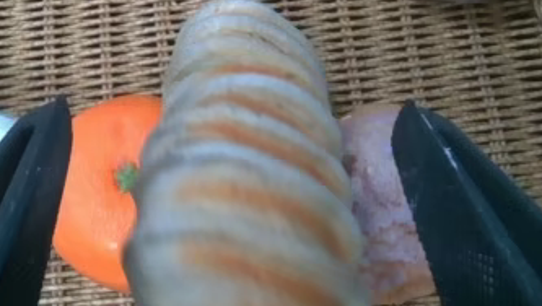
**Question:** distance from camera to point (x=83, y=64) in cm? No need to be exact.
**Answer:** 25 centimeters

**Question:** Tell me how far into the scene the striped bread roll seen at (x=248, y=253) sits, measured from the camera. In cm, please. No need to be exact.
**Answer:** 13 centimeters

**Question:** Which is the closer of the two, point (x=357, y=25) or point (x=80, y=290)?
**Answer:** point (x=80, y=290)

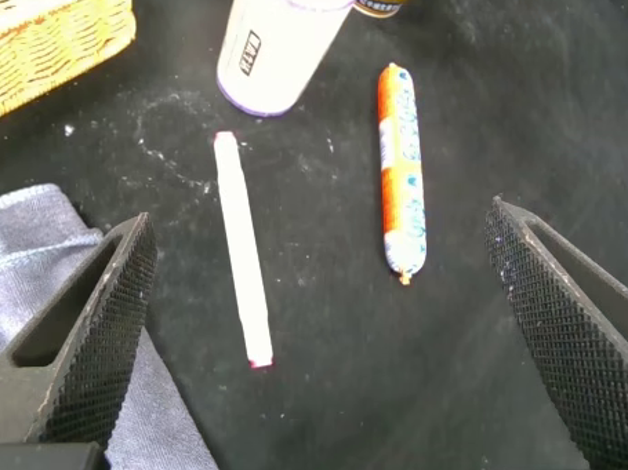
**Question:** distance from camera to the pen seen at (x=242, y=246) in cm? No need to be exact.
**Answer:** 28 centimeters

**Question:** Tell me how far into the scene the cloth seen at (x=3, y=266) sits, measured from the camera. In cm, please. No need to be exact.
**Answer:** 20 centimeters

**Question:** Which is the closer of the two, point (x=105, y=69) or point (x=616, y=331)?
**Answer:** point (x=616, y=331)

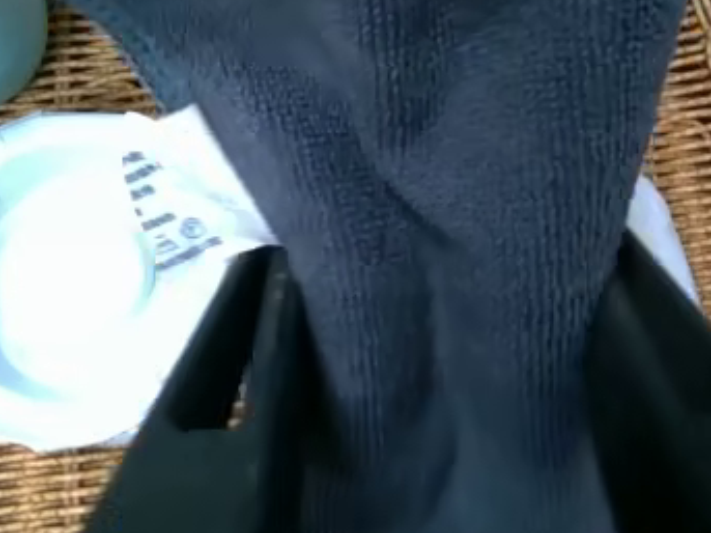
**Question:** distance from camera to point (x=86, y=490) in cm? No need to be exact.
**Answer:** 22 centimeters

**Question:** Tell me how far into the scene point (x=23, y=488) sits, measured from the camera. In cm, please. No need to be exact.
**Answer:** 22 centimeters

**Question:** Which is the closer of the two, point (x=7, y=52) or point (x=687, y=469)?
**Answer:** point (x=687, y=469)

